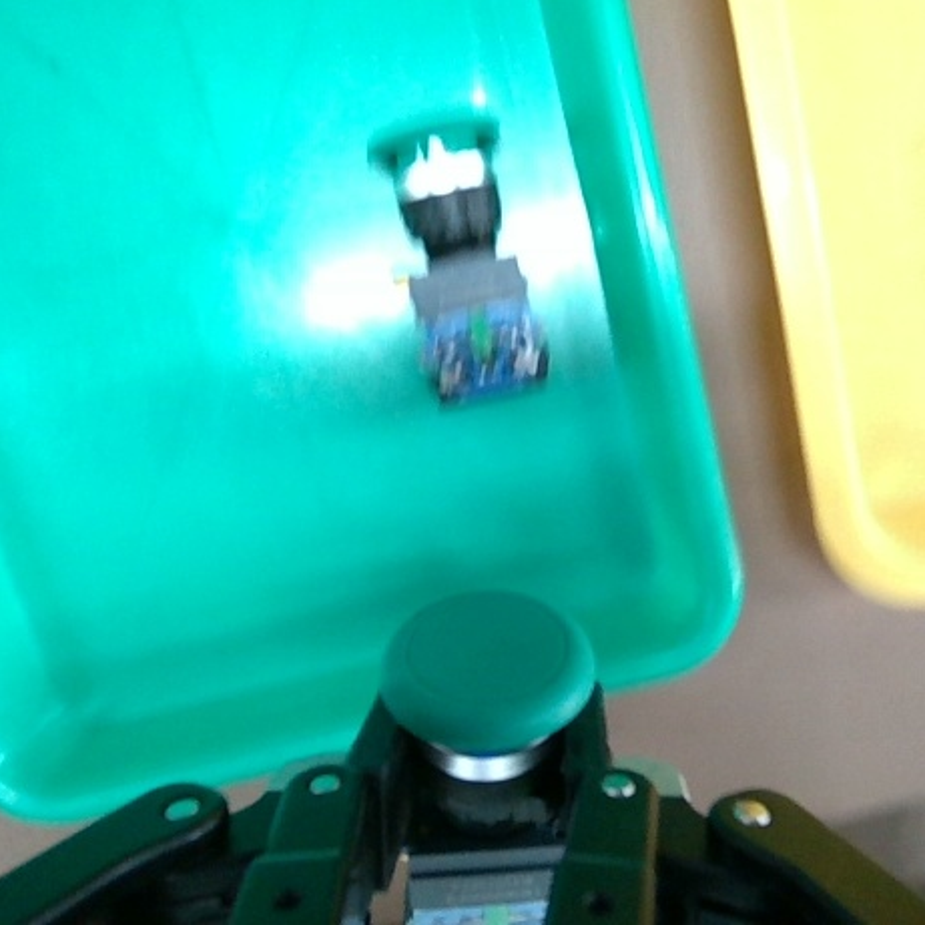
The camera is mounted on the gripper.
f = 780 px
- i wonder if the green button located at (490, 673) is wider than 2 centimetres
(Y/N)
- Y
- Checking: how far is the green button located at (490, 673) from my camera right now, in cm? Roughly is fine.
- 14 centimetres
